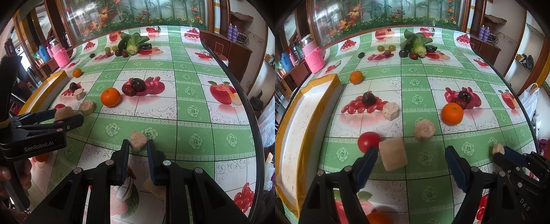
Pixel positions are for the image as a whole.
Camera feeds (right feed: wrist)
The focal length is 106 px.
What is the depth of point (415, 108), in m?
0.18
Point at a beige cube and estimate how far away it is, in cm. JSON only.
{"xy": [393, 156], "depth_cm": 10.5}
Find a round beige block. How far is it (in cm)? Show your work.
Pixel: (424, 129)
Endpoints: (424, 118), (424, 140)
Size in the image = 140 − 118 = 22 px
Physical size ≈ 3.1 cm
Depth = focal length × physical size / size in the image = 106 × 3.1 / 22 = 14.9 cm
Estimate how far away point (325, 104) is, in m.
0.14
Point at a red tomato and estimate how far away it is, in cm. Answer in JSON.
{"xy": [368, 142], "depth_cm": 11.9}
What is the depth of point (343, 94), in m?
0.20
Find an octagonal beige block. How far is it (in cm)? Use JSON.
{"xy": [390, 110], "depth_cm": 15.3}
